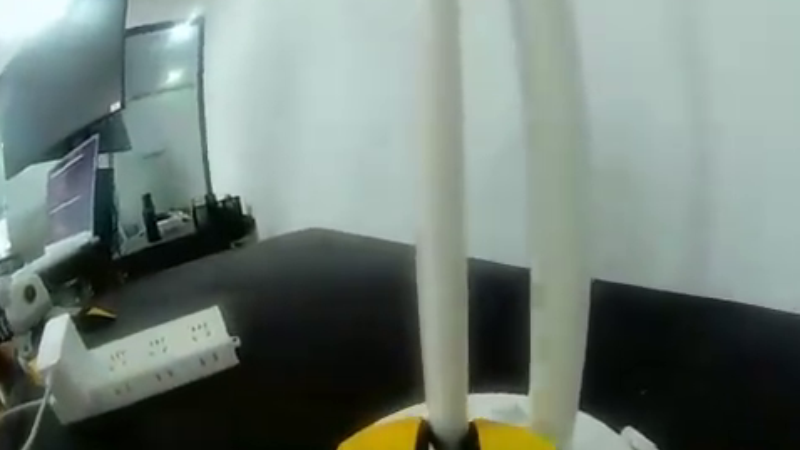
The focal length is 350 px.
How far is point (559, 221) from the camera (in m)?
0.089
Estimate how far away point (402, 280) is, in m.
0.426
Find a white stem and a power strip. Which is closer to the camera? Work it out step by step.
White stem: pixel (439, 243), depth ~ 8.7 cm
Power strip: pixel (183, 343), depth ~ 22.8 cm
Compare the depths: 8.7 < 22.8
Answer: white stem
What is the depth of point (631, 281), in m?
0.341
